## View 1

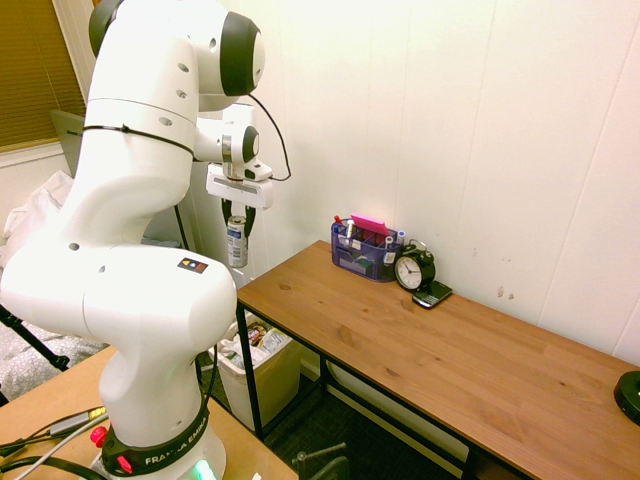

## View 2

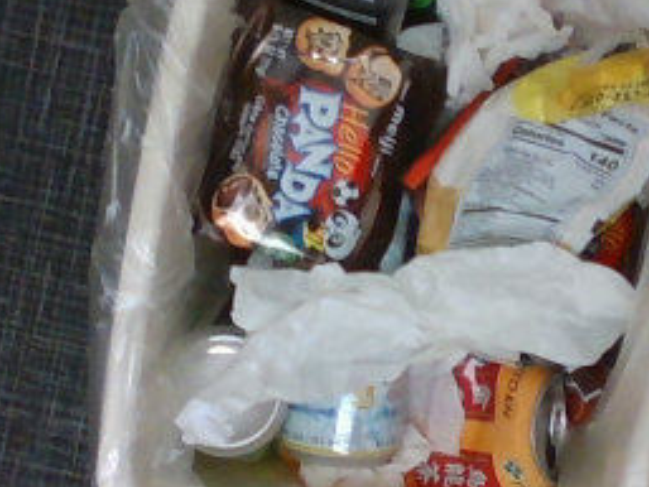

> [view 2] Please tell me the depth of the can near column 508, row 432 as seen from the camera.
Depth: 71.6 cm.
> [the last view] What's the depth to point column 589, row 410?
I'd estimate 70.2 cm.
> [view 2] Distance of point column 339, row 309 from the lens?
Close to 68.9 cm.
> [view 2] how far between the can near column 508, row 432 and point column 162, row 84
About 23.5 cm, straight-line.
